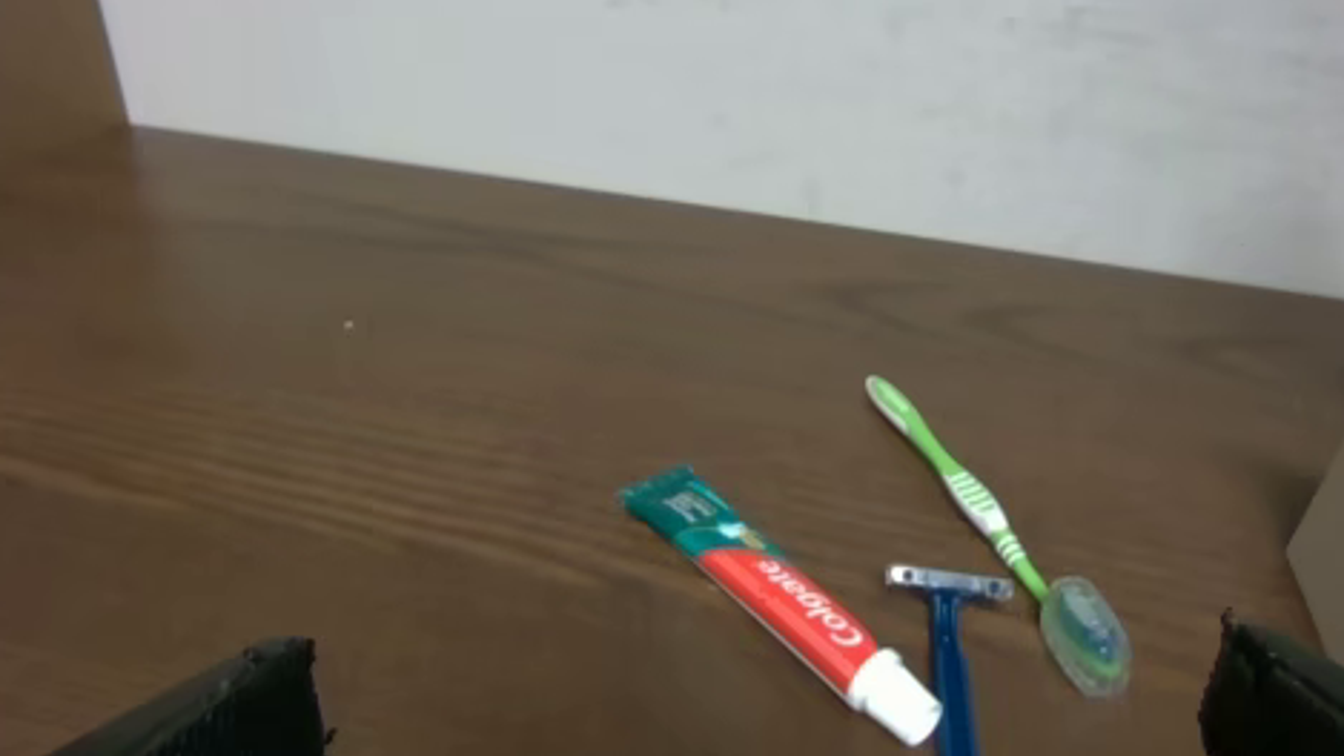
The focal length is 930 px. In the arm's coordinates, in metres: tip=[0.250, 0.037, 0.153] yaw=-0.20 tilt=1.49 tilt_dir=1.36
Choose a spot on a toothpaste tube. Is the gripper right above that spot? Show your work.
Toothpaste tube: pixel (672, 502)
Spot straight below the gripper: below the picture
Offset right in the picture ≈ -0.011 m
Offset up in the picture ≈ 0.209 m
Picture right, in the arm's axes = (cos(yaw), sin(yaw)) = (cos(-0.20), sin(-0.20)) = (0.980, -0.199)
Picture up, in the arm's axes = (-sin(yaw), cos(yaw)) = (0.199, 0.980)
Move = offset right * picture right + offset up * picture up = -0.011 * (0.980, -0.199) + 0.209 * (0.199, 0.980) = (0.031, 0.207) m
Target = tip + move = (0.250, 0.037) + (0.031, 0.207) = (0.281, 0.244) m
Distance to move = sqrt(0.031^2 + 0.207^2) = 0.209 m
Lined up (within 0.02 m)? 0.209 >= 0.02, so no
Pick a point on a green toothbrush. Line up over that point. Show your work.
Green toothbrush: pixel (1087, 637)
Spot straight below the gripper: below the picture
Offset right in the picture ≈ 0.131 m
Offset up in the picture ≈ 0.152 m
Picture right, in the arm's axes = (cos(yaw), sin(yaw)) = (cos(-0.20), sin(-0.20)) = (0.980, -0.199)
Picture up, in the arm's axes = (-sin(yaw), cos(yaw)) = (0.199, 0.980)
Move = offset right * picture right + offset up * picture up = 0.131 * (0.980, -0.199) + 0.152 * (0.199, 0.980) = (0.159, 0.123) m
Target = tip + move = (0.250, 0.037) + (0.159, 0.123) = (0.409, 0.160) m
Distance to move = sqrt(0.159^2 + 0.123^2) = 0.201 m
Lined up before the move (within 0.02 m)? 0.201 >= 0.02, so no
